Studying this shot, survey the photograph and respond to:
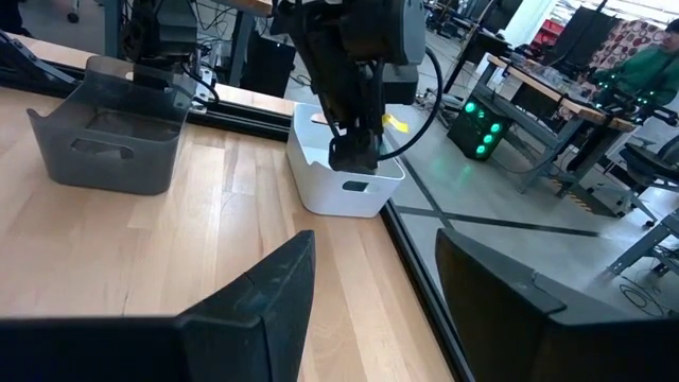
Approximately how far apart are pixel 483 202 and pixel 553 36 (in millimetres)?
2327

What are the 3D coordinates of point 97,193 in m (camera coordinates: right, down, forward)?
(-0.272, 0.001, 0.387)

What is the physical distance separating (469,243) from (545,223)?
10.712 ft

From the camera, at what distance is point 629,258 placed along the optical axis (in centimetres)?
258.5

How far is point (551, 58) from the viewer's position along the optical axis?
358.2 cm

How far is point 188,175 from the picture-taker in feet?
1.526

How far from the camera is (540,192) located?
3407 mm

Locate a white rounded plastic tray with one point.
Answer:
(345, 175)

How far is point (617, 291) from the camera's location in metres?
2.385

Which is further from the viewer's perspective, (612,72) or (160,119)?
(612,72)

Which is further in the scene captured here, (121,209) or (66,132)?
(121,209)

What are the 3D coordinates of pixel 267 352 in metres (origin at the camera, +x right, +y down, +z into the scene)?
(-0.013, 0.029, 0.063)

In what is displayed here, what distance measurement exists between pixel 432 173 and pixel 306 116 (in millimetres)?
2422

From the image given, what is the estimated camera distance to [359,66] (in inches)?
14.41

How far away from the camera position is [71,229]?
0.339 metres

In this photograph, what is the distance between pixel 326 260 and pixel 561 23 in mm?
4471

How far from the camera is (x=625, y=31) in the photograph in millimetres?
3272

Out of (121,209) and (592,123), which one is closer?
(121,209)
